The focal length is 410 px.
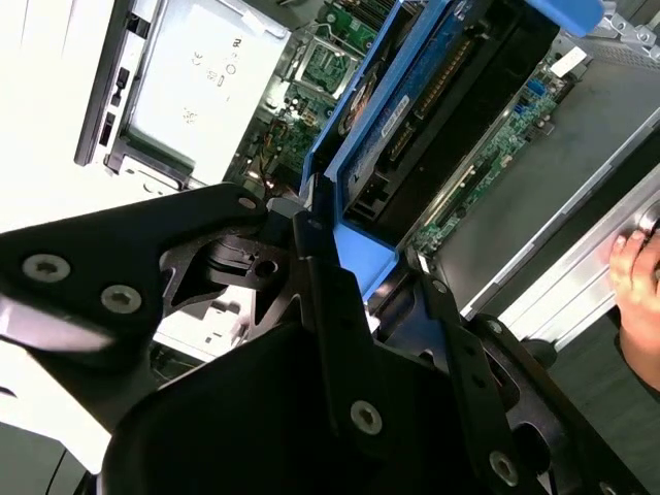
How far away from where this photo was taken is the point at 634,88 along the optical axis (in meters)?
0.32

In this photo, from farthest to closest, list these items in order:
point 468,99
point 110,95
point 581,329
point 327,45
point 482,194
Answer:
point 581,329 > point 482,194 > point 327,45 > point 110,95 > point 468,99

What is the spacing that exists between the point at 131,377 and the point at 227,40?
25.4 centimetres

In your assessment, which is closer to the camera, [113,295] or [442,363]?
[113,295]

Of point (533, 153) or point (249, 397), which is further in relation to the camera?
point (533, 153)

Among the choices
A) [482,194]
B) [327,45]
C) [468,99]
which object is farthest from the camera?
[482,194]

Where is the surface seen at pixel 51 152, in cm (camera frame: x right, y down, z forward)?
(-20.5, -6.9, 29.8)

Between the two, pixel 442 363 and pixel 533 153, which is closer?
pixel 442 363

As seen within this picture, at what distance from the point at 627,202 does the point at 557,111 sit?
0.17 meters

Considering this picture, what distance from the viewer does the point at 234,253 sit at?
10.5 centimetres

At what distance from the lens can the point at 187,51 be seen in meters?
0.27

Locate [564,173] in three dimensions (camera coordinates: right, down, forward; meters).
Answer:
(0.196, -0.060, 0.336)

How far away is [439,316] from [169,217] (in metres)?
0.07

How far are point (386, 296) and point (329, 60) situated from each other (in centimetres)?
32.7

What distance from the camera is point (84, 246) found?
72 millimetres

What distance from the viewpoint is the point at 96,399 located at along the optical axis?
0.205ft

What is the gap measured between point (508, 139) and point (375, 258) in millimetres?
359

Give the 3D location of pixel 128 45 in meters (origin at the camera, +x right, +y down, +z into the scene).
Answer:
(-0.129, -0.128, 0.260)

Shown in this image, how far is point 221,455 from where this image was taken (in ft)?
0.19

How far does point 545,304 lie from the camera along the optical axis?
0.56m

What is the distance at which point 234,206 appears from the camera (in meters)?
0.10

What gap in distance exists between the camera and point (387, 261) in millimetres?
138

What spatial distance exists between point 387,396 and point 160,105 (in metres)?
0.28
